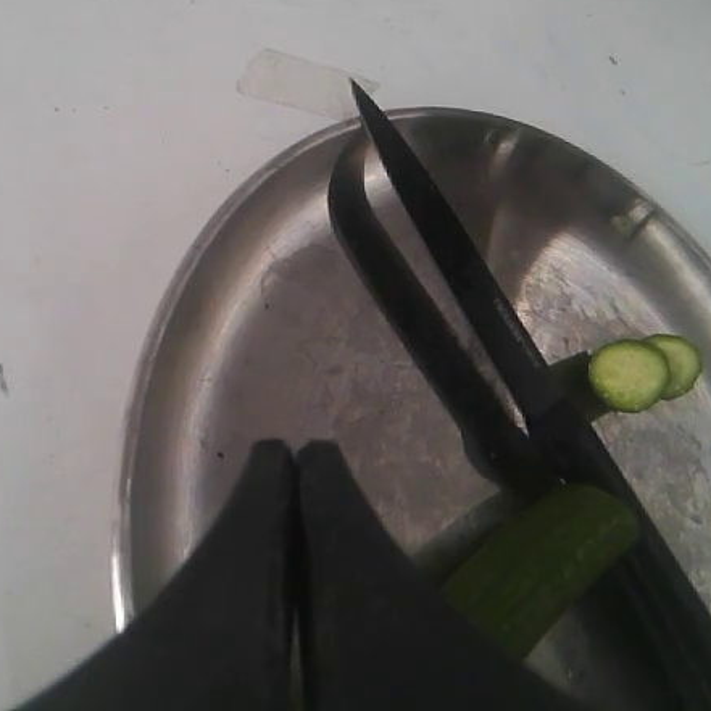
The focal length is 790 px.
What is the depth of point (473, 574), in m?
0.20
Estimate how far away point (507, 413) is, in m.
0.24
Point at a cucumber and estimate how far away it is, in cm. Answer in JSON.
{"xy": [550, 553], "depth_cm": 20.4}
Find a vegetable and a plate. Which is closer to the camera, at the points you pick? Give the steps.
Vegetable: pixel (629, 371), depth ≈ 25.3 cm
Plate: pixel (271, 344), depth ≈ 21.7 cm
Compare the depths: 21.7 < 25.3
Closer to the camera: plate
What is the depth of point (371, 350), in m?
0.23
